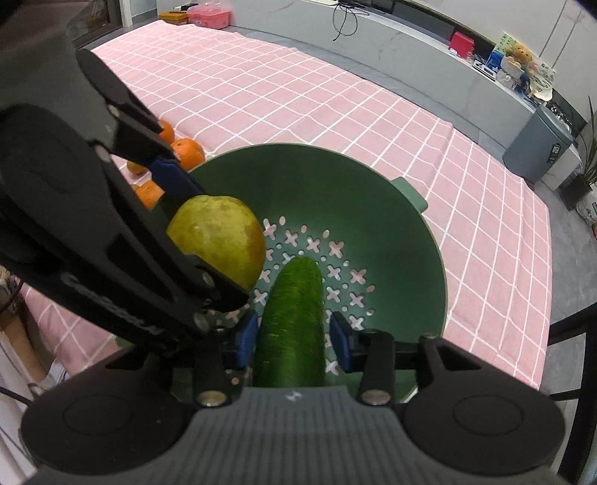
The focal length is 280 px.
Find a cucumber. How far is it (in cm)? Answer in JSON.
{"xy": [289, 351], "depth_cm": 11.1}
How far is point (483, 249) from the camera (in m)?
0.278
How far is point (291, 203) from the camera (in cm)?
23.8
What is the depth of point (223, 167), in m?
0.195
